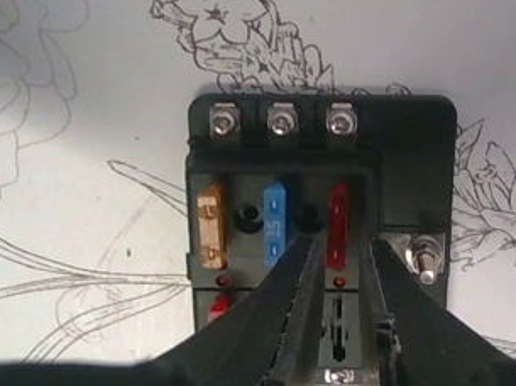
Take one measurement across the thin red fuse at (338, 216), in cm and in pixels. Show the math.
True size ≈ 2.3 cm
Opposite edges: (336, 270), (340, 183)
Size in the image = √((340 - 336)² + (270 - 183)²) = 87 px
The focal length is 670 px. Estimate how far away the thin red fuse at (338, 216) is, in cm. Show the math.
Depth = focal length × true size / size in the image = 670 × 2.3 / 87 = 17.7 cm
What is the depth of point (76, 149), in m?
0.181
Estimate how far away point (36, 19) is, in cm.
17.2
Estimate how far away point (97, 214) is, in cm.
18.6
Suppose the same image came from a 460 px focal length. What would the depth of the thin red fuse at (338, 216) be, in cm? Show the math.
Depth = focal length × true size / size in the image = 460 × 2.3 / 87 = 12.2 cm
